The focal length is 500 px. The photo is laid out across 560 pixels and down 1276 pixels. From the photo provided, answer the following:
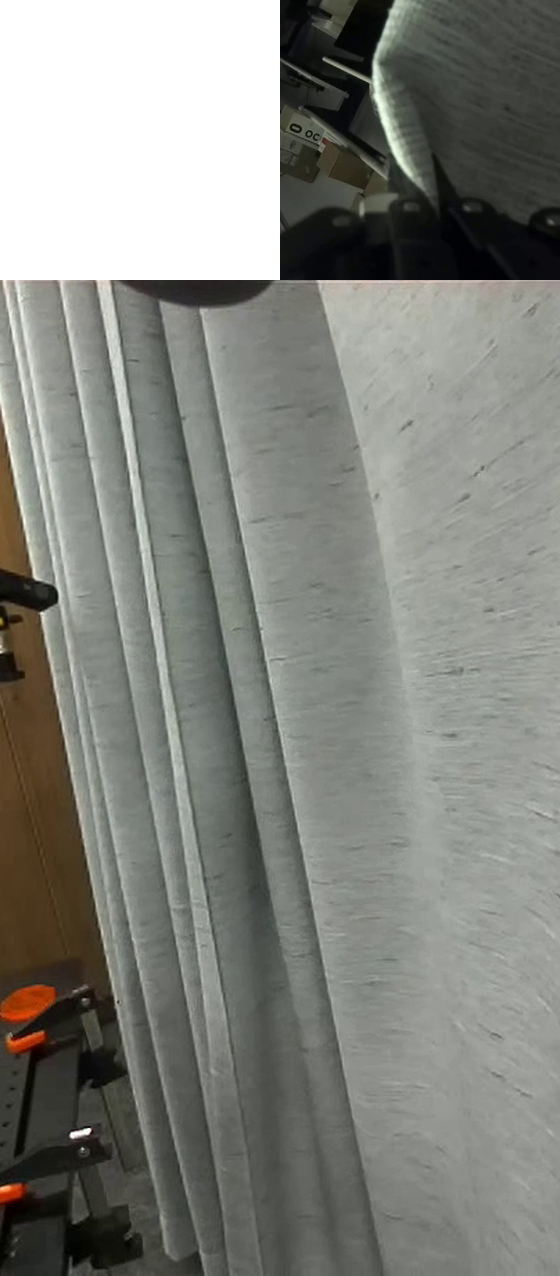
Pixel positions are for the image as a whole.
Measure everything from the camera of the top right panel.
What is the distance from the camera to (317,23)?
3.08 m

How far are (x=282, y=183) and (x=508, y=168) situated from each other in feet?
11.36

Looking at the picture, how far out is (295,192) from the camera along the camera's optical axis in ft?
10.97

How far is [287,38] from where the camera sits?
13.671 ft

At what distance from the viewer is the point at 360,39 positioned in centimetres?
284.4

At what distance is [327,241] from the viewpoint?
111mm

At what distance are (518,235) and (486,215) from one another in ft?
0.05

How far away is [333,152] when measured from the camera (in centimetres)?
225.3

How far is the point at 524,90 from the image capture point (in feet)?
0.63

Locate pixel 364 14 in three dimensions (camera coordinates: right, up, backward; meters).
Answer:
(-0.317, 0.719, -2.870)

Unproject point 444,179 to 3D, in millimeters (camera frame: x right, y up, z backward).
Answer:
(6, -11, -149)

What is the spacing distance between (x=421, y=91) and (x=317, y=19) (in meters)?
3.06

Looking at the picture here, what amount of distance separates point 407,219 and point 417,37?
0.237ft

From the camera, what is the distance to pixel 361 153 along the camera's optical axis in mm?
2190

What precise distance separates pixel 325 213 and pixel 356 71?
276.2 centimetres

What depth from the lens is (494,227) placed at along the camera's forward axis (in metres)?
0.12

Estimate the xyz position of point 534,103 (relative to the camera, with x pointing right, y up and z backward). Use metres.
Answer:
(0.040, 0.013, -0.192)
